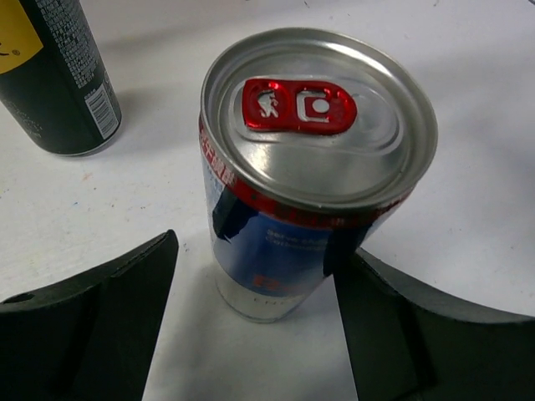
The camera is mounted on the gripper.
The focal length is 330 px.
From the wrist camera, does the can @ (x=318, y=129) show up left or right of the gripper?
Right.
